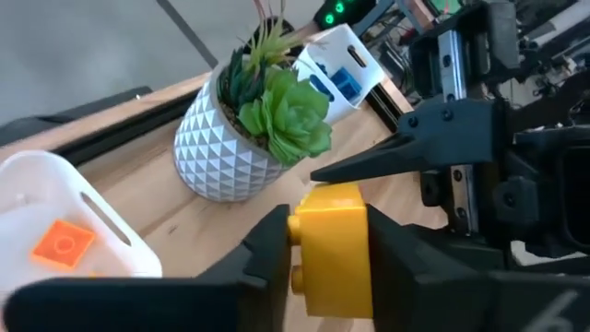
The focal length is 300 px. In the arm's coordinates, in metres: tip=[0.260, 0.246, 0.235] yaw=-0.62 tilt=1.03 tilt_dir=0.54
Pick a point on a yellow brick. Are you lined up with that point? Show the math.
Yellow brick: at (334, 248)
Going straight down, the gripper lands at: (163, 303)
Error right in the image ≈ -0.008 m, ignoring height (the point only appears right of the landing spot because of the viewpoint)
Error up in the image ≈ -0.016 m, ignoring height (the point only appears above the landing spot because of the viewpoint)
Image right, in the arm's axes = (cos(yaw), sin(yaw)) = (cos(-0.62), sin(-0.62)) = (0.814, -0.581)
Image up, in the arm's axes = (-sin(yaw), cos(yaw)) = (0.581, 0.814)
Move = error right · image right + error up · image up = -0.008 · (0.814, -0.581) + (-0.016) · (0.581, 0.814) = (-0.016, -0.008) m
New position = tip + move = (0.260, 0.246) + (-0.016, -0.008) = (0.244, 0.238) m
Distance to move = √((-0.016)² + (-0.008)²) = 0.018 m
Lined up (within 0.02 m)? 0.018 < 0.02, so yes
